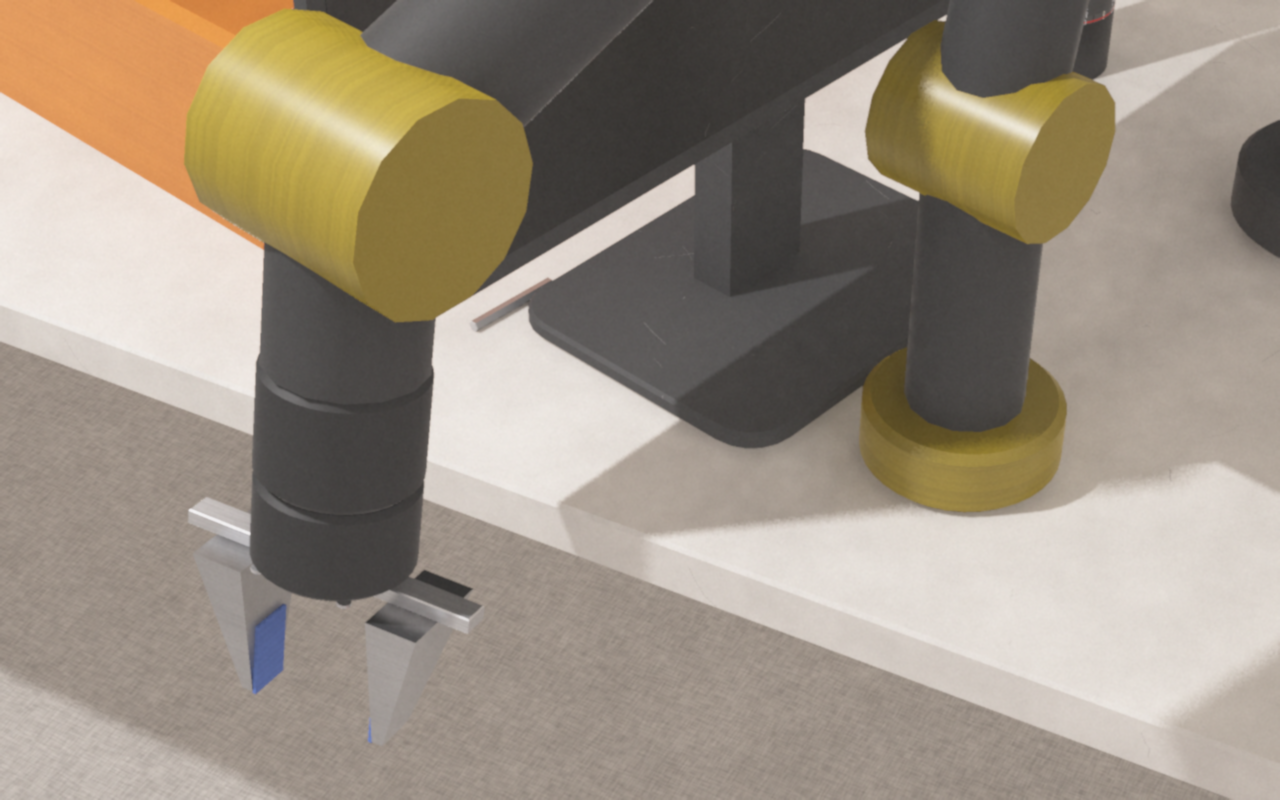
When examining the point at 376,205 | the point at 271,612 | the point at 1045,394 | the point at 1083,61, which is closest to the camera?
the point at 376,205

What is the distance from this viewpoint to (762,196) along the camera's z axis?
1181 mm

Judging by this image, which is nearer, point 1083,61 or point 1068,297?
point 1068,297

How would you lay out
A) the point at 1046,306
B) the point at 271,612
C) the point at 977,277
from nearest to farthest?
the point at 271,612 < the point at 977,277 < the point at 1046,306

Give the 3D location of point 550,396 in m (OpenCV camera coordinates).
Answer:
(-0.044, -0.002, 1.154)

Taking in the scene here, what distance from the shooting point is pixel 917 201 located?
49.85 inches

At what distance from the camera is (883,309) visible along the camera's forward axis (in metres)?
1.190

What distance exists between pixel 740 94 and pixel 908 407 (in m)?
0.169

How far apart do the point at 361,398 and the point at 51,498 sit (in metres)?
1.413

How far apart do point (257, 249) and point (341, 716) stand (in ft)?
2.276

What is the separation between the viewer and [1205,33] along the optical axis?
142.3 centimetres

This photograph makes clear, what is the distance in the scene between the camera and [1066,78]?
0.969 metres

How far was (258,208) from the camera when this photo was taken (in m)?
0.702

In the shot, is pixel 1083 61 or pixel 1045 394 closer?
pixel 1045 394

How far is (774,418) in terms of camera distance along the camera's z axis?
1122 mm

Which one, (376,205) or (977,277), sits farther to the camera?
(977,277)

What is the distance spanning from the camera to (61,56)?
1.311 meters

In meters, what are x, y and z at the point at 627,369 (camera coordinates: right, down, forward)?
(-0.006, -0.015, 1.153)

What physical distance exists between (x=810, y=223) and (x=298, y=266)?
57.5 cm

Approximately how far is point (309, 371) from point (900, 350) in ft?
1.496

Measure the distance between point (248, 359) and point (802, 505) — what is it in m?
0.297

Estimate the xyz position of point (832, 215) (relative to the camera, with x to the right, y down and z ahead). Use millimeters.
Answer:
(104, -99, 1257)

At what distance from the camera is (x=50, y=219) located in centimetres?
128.0
